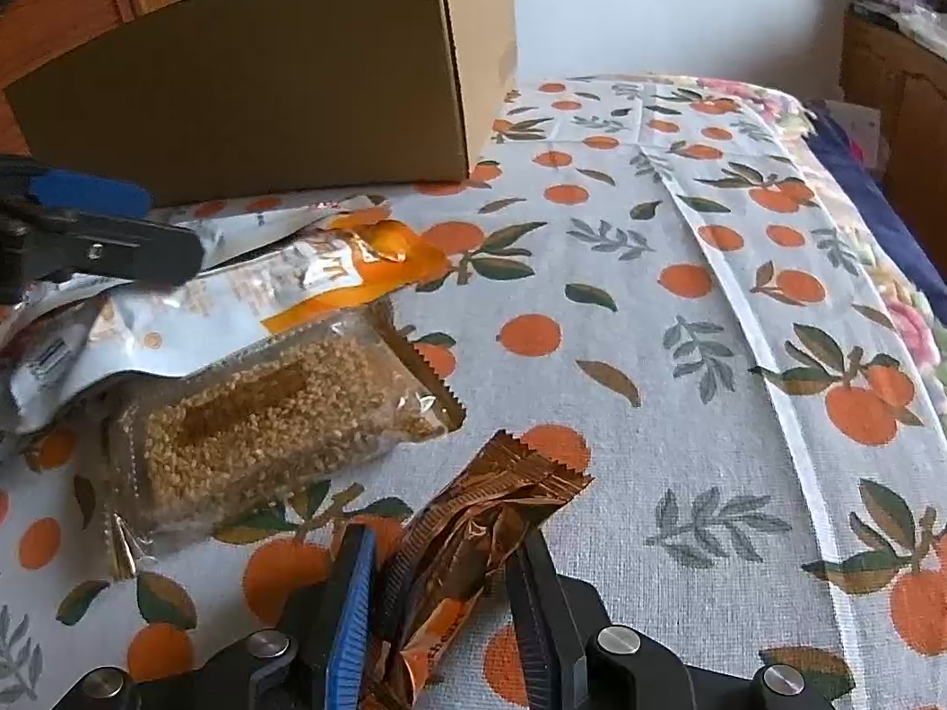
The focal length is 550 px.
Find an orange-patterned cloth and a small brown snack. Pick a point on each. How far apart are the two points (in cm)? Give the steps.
Orange-patterned cloth: pixel (650, 299), depth ~ 18.1 cm
Small brown snack: pixel (461, 539), depth ~ 10.1 cm
Difference in the image plane ~ 9.2 cm
Depth difference = 18.1 - 10.1 = 8.0 cm
Distance = sqrt(difference in the image plane**2 + depth difference**2) = sqrt(9.2**2 + 8.0**2) = 12.2 cm
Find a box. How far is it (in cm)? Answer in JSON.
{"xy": [361, 65], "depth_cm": 21.4}
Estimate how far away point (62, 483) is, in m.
0.16
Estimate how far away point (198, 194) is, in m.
0.29
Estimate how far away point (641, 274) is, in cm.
19.0
